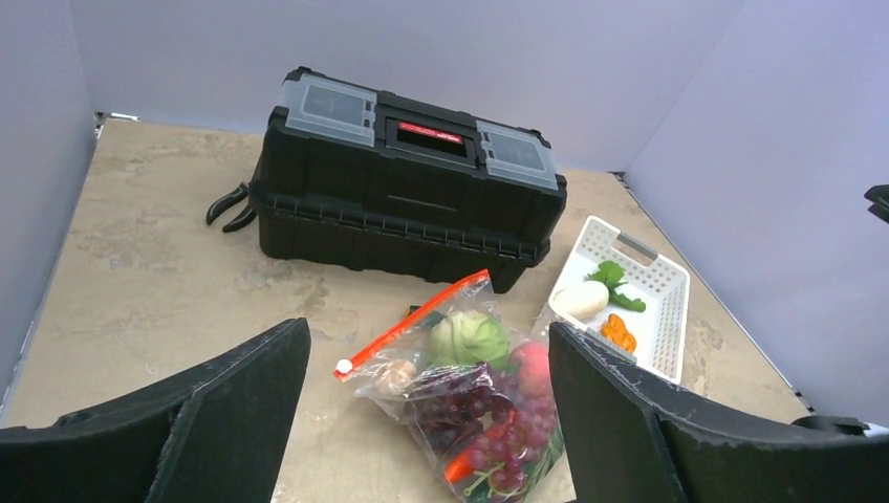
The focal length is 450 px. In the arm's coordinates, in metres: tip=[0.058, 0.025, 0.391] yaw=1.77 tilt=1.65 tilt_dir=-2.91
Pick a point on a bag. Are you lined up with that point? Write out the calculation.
Bag: at (452, 371)
Spot straight below the gripper: below the image
Offset right in the image ≈ 0.102 m
Offset up in the image ≈ 0.174 m
Image right, in the arm's axes = (cos(yaw), sin(yaw)) = (cos(1.77), sin(1.77)) = (-0.198, 0.980)
Image up, in the arm's axes = (-sin(yaw), cos(yaw)) = (-0.980, -0.198)
Move = offset right * image right + offset up * image up = 0.102 * (-0.198, 0.980) + 0.174 * (-0.980, -0.198) = (-0.191, 0.066) m
Target = tip + move = (0.058, 0.025) + (-0.191, 0.066) = (-0.133, 0.091) m
Distance to move = sqrt((-0.191)^2 + 0.066^2) = 0.202 m
Lined up (within 0.02 m)? 0.202 >= 0.02, so no
